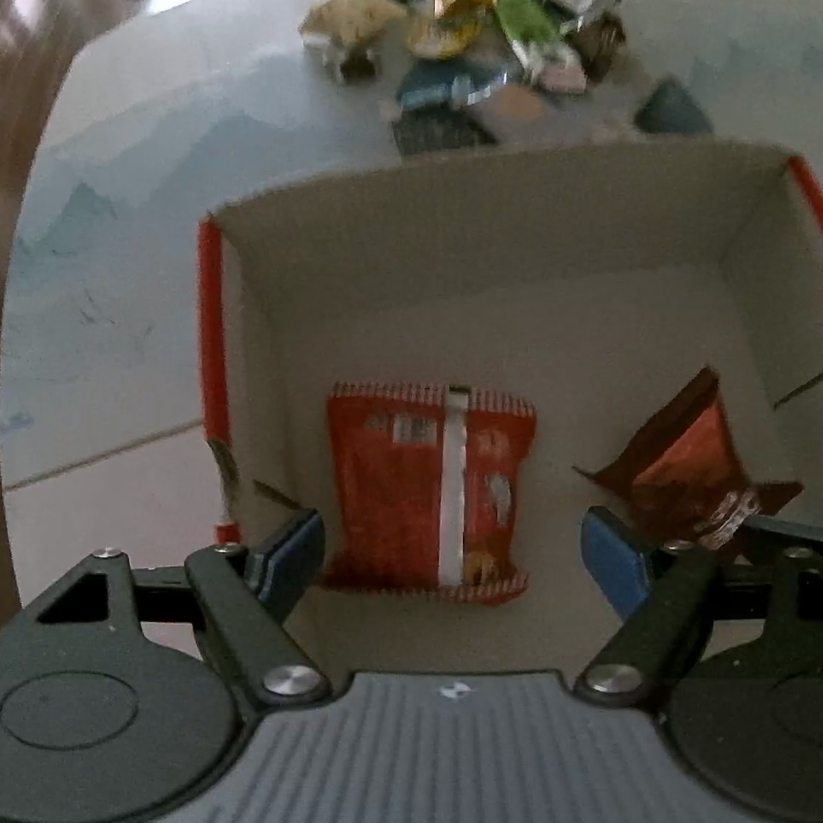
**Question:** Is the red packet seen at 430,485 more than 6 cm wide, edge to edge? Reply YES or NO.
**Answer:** YES.

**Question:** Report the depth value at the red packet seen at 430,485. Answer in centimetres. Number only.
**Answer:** 23.6

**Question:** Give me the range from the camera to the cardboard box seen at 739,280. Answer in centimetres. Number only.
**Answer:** 30.1

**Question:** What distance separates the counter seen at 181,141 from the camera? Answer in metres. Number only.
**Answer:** 0.351

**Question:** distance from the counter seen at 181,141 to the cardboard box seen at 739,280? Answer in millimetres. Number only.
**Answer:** 404

